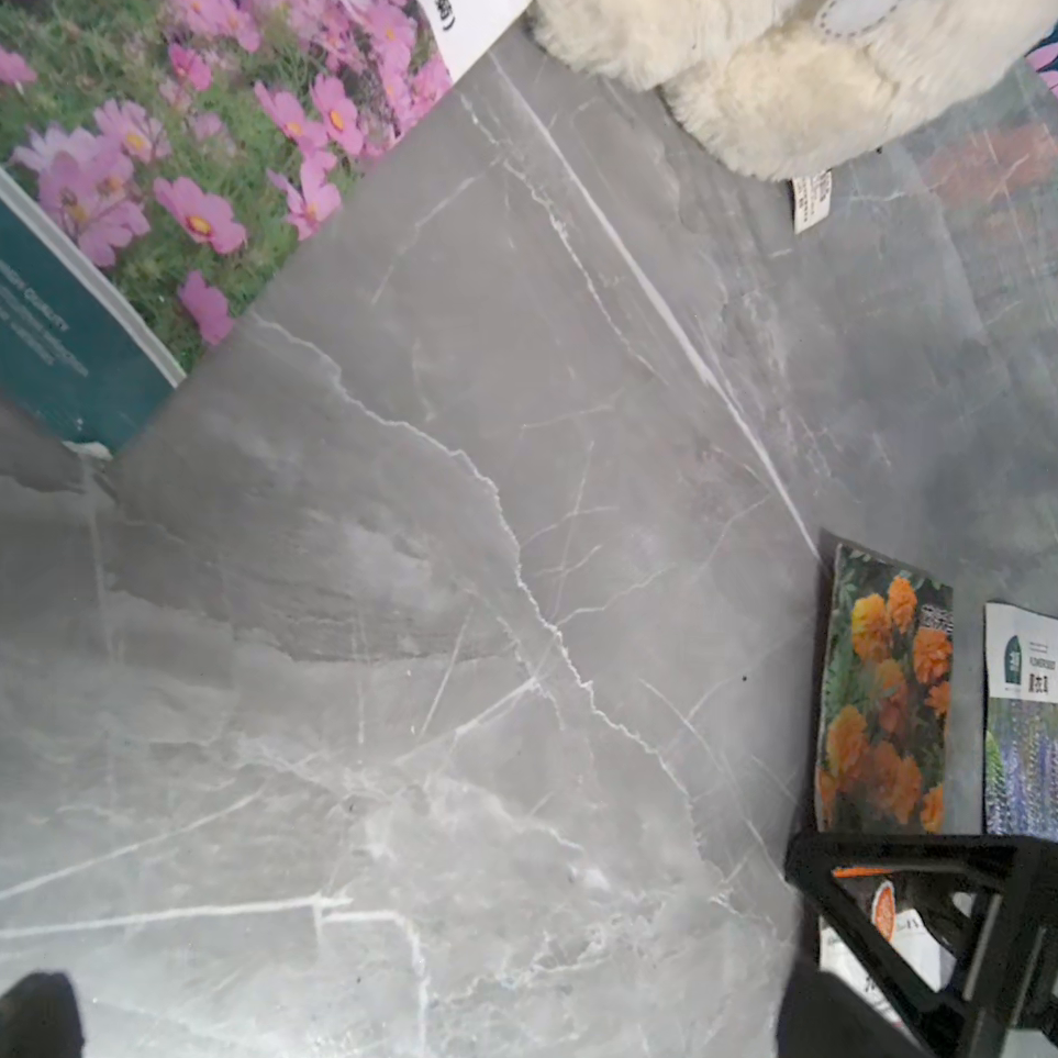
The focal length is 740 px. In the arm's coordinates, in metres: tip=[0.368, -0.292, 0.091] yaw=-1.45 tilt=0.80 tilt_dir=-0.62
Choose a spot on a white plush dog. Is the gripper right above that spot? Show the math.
White plush dog: pixel (798, 63)
Going straight down, the gripper lands at: (241, 875)
Offset right in the image ≈ 0.142 m
Offset up in the image ≈ 0.202 m
Image right, in the arm's axes = (cos(yaw), sin(yaw)) = (cos(-1.45), sin(-1.45)) = (0.121, -0.993)
Image up, in the arm's axes = (-sin(yaw), cos(yaw)) = (0.993, 0.121)
Move = offset right × image right + offset up × image up = 0.142 × (0.121, -0.993) + 0.202 × (0.993, 0.121) = (0.218, -0.117) m
New position = tip + move = (0.368, -0.292) + (0.218, -0.117) = (0.586, -0.409) m
Length of the move = √(0.218² + (-0.117)²) = 0.247 m
Lined up (within 0.02 m)? 0.247 ≥ 0.02, so no
